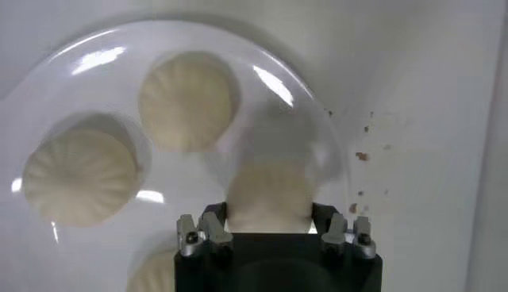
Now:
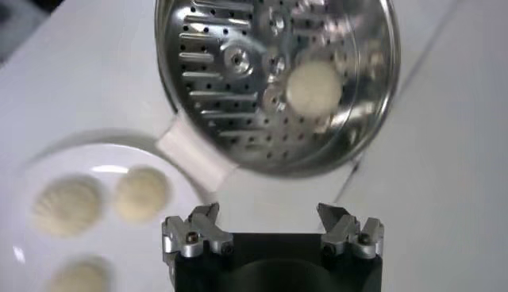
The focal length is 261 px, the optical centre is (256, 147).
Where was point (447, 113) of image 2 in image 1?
out of view
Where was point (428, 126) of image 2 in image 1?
out of view
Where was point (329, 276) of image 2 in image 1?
on the gripper
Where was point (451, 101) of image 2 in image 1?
out of view
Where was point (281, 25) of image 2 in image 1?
out of view
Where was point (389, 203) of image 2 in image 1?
out of view
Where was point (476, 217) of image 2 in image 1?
out of view
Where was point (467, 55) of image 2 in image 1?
out of view
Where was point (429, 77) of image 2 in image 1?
out of view
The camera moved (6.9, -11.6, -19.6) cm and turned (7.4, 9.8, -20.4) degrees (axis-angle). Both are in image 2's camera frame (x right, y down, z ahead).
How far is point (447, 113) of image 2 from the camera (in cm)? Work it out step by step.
In image 1: out of view, so can't triangulate
Depth ≈ 61.3 cm
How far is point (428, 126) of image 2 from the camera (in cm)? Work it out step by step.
In image 1: out of view, so can't triangulate
Depth ≈ 59.2 cm
